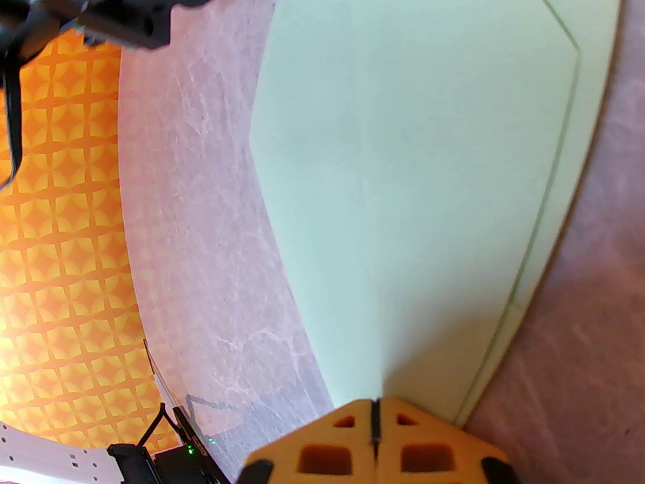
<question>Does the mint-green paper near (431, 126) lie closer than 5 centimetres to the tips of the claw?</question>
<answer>No</answer>
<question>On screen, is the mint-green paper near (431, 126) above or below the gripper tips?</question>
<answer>Above</answer>
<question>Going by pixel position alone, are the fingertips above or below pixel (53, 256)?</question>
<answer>Below</answer>
